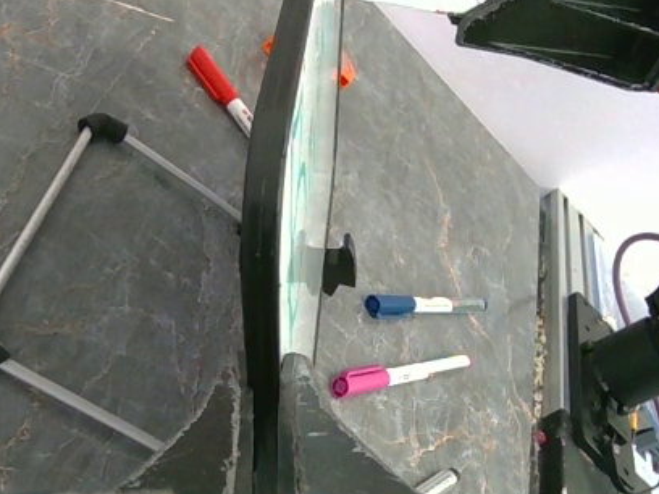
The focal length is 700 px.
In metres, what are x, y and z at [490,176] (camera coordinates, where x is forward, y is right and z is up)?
(0.716, 0.159, 0.069)

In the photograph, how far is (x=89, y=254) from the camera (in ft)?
0.984

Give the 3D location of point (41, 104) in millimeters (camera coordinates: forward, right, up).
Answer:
(329, -138, 68)

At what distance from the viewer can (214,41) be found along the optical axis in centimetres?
47.7

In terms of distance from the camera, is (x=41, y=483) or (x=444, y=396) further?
(x=444, y=396)

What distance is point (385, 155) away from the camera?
1.869 ft

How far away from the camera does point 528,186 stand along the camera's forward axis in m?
0.795

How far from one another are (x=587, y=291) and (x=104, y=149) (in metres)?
0.536

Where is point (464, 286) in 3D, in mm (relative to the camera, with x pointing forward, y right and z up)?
(543, 102, -31)

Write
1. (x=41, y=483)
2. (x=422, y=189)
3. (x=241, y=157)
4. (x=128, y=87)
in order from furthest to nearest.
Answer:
1. (x=422, y=189)
2. (x=241, y=157)
3. (x=128, y=87)
4. (x=41, y=483)

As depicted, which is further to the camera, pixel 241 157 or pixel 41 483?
pixel 241 157

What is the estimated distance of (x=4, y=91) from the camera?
31.6 centimetres

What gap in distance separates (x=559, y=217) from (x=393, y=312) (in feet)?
1.335

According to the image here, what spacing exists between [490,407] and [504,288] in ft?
0.489

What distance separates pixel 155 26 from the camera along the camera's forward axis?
1.430 ft

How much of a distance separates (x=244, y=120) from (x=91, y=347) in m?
0.206

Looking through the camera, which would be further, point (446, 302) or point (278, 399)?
point (446, 302)

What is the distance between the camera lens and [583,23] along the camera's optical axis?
288 mm

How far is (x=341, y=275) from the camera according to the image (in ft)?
1.319

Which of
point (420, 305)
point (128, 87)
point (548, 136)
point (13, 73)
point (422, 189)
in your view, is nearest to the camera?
point (13, 73)

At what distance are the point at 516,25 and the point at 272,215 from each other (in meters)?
0.213

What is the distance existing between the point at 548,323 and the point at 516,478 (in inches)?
7.91

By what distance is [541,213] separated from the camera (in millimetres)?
777
